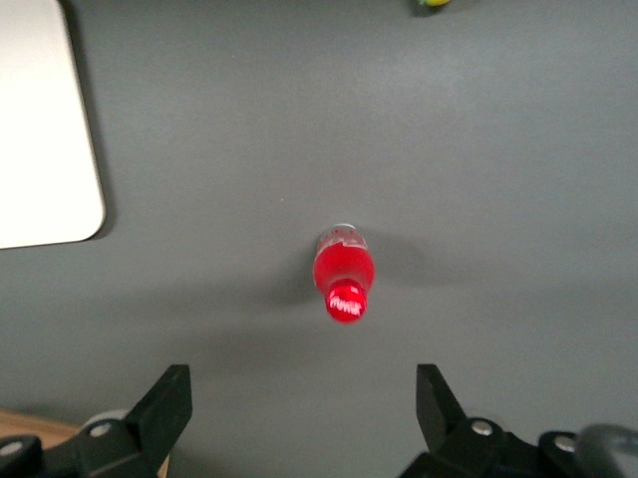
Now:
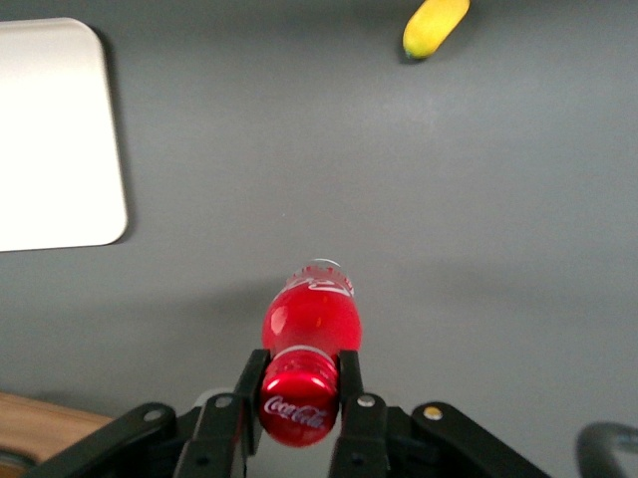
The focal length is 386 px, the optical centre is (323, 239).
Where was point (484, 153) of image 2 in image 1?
[514, 119]
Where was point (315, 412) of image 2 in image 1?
moved
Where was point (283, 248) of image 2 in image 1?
[283, 238]
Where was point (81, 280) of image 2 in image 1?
[59, 281]
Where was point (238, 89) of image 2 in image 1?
[223, 54]
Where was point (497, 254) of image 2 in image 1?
[531, 237]
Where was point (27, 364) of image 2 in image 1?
[7, 375]
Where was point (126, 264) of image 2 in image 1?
[107, 261]
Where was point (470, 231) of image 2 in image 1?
[498, 211]
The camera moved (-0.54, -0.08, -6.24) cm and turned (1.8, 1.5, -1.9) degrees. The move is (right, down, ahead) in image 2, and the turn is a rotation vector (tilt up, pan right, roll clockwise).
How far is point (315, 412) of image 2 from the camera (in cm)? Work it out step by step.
Match in image 1: it moved, so can't triangulate
Depth by eye ≈ 12.2 cm
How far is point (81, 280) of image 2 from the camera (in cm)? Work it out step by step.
Match in image 1: (59, 281)
Lens distortion: small
Corrected for the turn = (59, 281) rotated by (-1.8, -1.5, 1.9) degrees = (41, 285)
Shift in x = 41 - 81 = -40 px
Pixels from centre = 41 - 323 = -282 px
Depth = (focal length × move right - pixels from centre × move ahead) / shift = (386 × (-0.54) - (-282) × (-6.24)) / (-40) = (-208.44 - 1759.68) / (-40) = -1968.12 / (-40) = 49.2 cm
